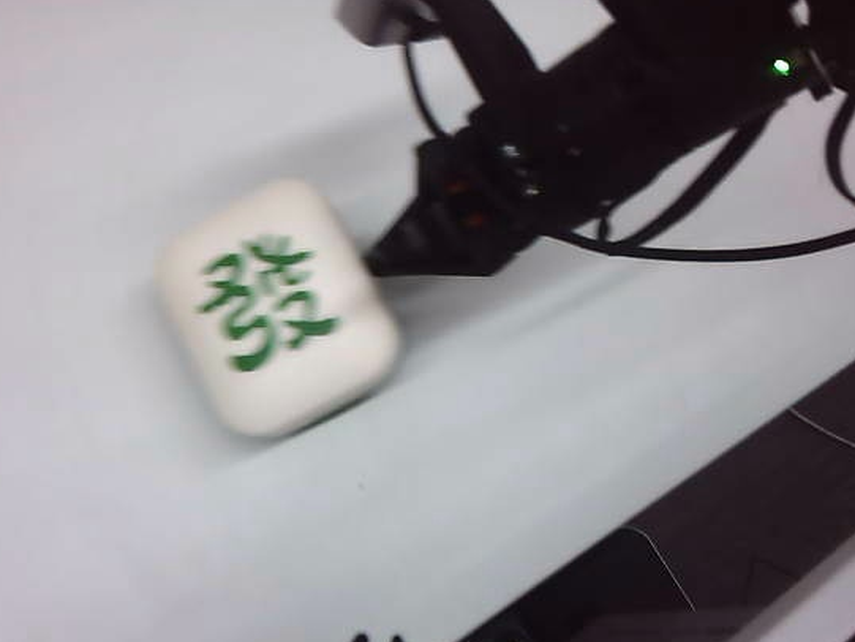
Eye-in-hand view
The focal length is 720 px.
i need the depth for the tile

0.308m.

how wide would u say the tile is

0.086m.

